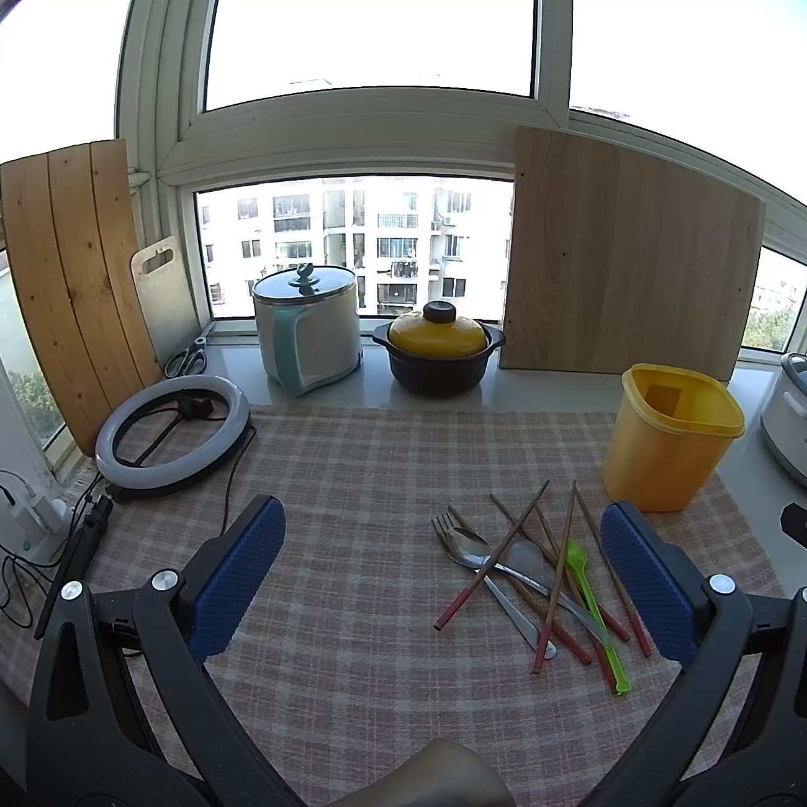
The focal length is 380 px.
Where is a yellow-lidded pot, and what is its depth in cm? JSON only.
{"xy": [436, 331], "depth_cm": 53.7}
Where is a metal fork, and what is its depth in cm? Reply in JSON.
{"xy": [442, 525], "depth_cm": 37.4}
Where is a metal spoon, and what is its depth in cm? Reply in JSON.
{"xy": [467, 550], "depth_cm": 33.3}
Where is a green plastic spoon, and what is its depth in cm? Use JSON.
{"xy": [573, 553], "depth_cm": 33.8}
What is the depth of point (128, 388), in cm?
47.0
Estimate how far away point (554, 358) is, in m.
0.647
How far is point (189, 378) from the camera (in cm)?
52.7
